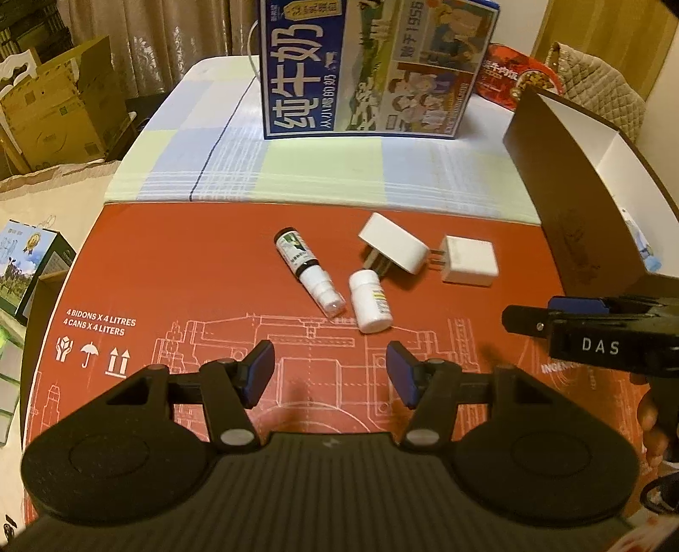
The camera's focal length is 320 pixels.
Q1. Can u tell how long the white pill bottle near (370, 301) is
[A] 1 in
[B] 2 in
A1. B

Q2. Say the depth of the red cardboard sheet near (169, 263).
[A] 11 in
[B] 18 in
A2. A

Q3. Which of the two, the spray bottle near (303, 268) or the blue milk carton case near (365, 72), is further from the camera?
[A] the spray bottle
[B] the blue milk carton case
A3. B

Q4. Report the depth value at the white plug adapter near (392, 246).
[A] 5 in
[B] 21 in
[C] 10 in
[D] 2 in
A4. C

Q5. How far into the scene is the white pill bottle near (370, 301), counting from the camera?
[A] 10 in
[B] 16 in
A5. A

Q6. How far off is the white charger cube near (468, 259) from whoever took this picture?
[A] 7 in
[B] 11 in
A6. B

Q7. width of the white pill bottle near (370, 301)?
[A] 1 in
[B] 2 in
A7. A

